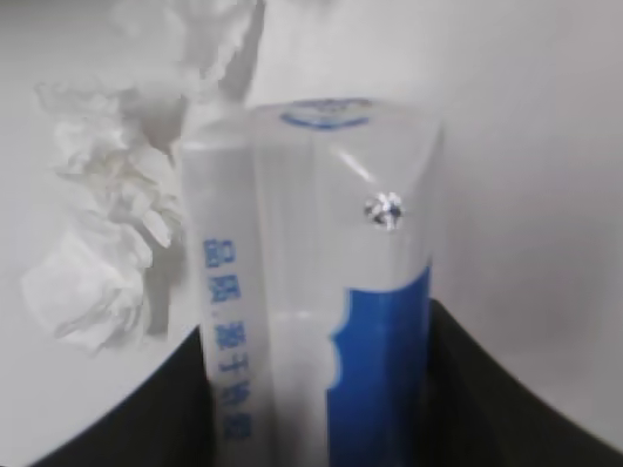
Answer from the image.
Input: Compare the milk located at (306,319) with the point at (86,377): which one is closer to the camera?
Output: milk located at (306,319)
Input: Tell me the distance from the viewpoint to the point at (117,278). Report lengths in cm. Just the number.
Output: 23.5
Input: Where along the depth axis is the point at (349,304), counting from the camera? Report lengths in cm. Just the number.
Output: 8.5
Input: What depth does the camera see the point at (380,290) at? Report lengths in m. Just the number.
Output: 0.084
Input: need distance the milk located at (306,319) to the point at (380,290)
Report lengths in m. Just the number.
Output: 0.013
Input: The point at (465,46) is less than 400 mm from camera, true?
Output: yes
